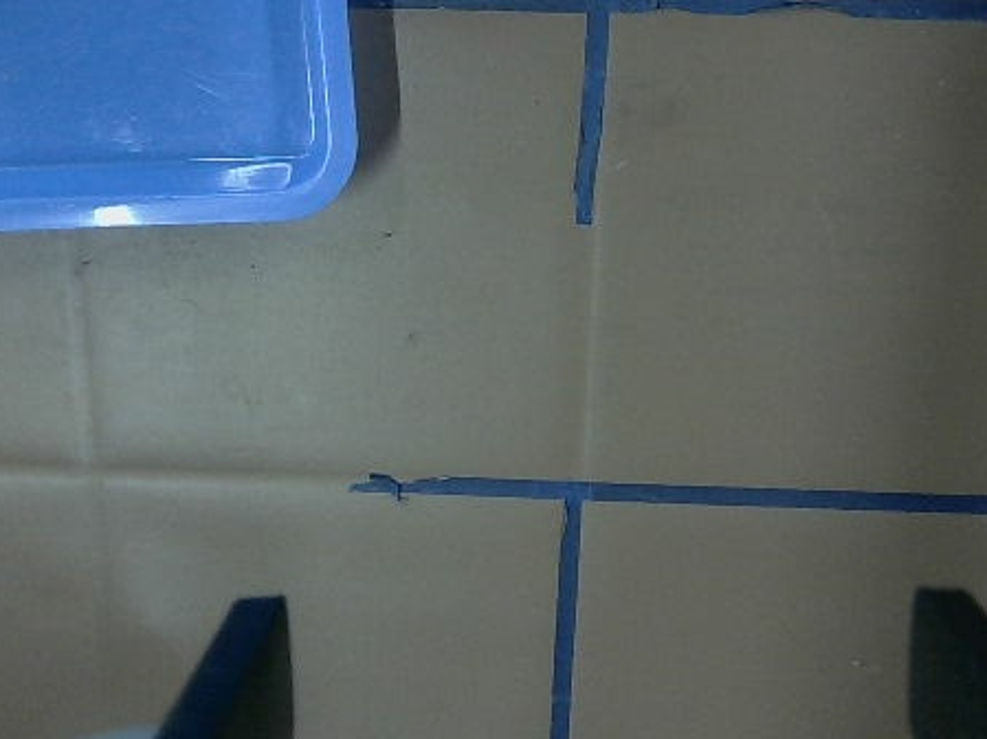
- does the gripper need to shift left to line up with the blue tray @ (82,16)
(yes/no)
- Yes.
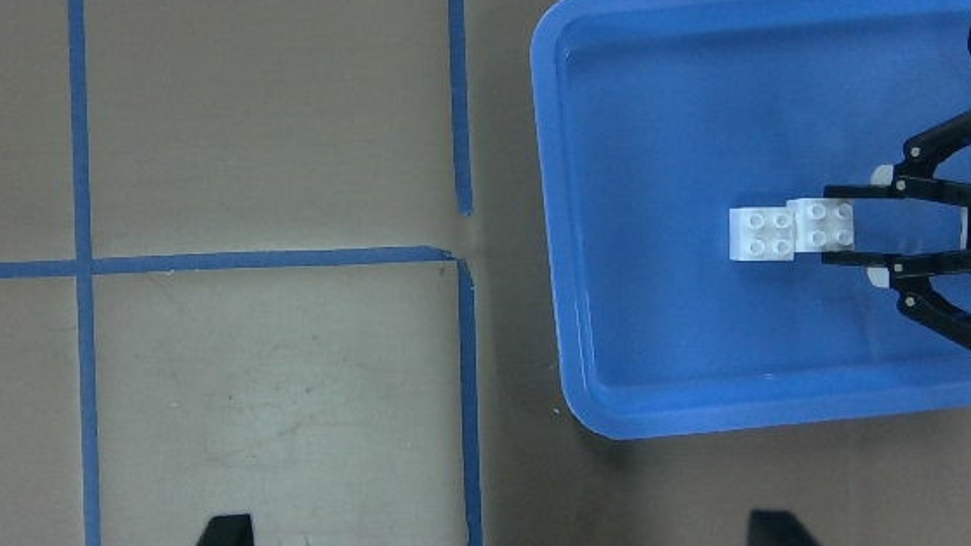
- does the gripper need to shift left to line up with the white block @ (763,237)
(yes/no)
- No.
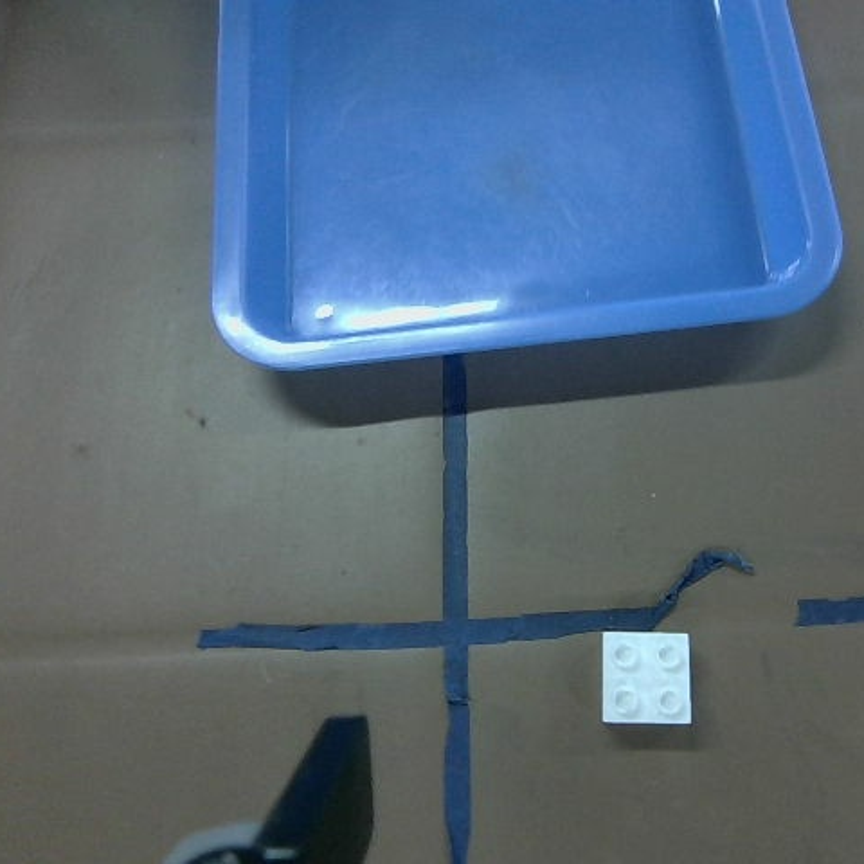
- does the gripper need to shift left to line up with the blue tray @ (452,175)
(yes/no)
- Yes.
